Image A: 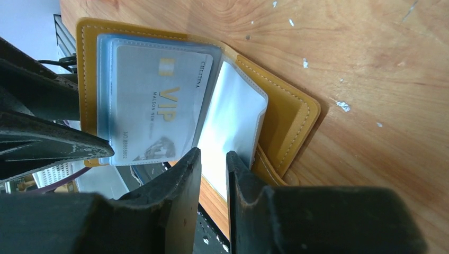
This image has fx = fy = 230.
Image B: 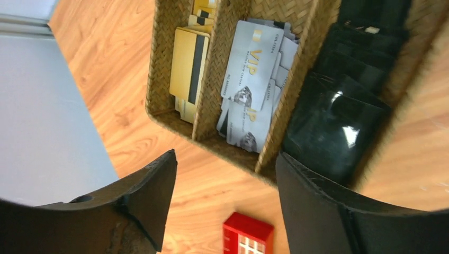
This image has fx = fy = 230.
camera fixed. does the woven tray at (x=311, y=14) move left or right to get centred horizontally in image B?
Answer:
left
